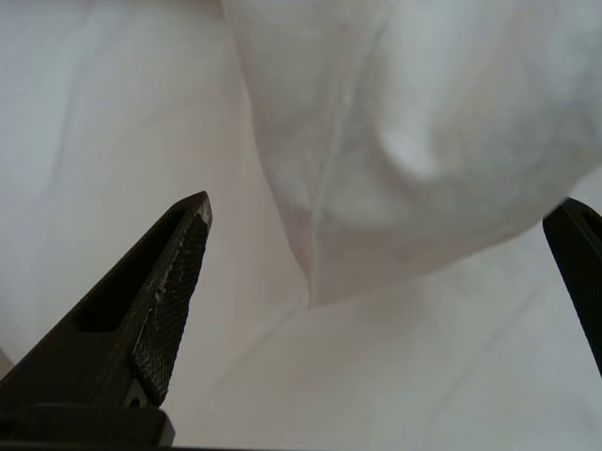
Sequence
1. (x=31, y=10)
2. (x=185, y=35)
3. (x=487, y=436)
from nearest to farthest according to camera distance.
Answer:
(x=487, y=436), (x=185, y=35), (x=31, y=10)

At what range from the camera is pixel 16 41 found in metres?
0.25

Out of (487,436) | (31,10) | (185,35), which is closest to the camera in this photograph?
(487,436)

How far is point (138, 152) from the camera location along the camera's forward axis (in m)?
0.22

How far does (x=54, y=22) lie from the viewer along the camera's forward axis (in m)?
0.25

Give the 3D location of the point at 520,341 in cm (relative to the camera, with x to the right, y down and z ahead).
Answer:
(8.7, 4.6, 16.7)

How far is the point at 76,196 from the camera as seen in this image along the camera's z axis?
223 mm

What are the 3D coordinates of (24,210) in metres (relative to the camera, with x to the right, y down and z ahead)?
(-0.136, -0.007, 0.231)

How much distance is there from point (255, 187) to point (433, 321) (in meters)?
0.09

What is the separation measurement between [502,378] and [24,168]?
245 mm

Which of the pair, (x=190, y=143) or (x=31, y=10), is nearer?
(x=190, y=143)

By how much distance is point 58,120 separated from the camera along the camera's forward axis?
0.23 meters

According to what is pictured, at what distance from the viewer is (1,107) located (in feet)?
0.81

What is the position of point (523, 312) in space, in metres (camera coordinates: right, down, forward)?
(0.088, 0.035, 0.167)

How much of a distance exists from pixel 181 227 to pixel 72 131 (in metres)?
0.16

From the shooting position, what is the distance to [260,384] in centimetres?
18.3

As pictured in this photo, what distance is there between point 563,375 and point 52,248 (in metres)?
0.23

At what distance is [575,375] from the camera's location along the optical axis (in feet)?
0.54

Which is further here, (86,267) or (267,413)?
(86,267)

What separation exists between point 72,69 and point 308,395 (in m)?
0.20

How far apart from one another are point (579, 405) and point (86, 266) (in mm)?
222

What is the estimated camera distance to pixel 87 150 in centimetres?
22.5
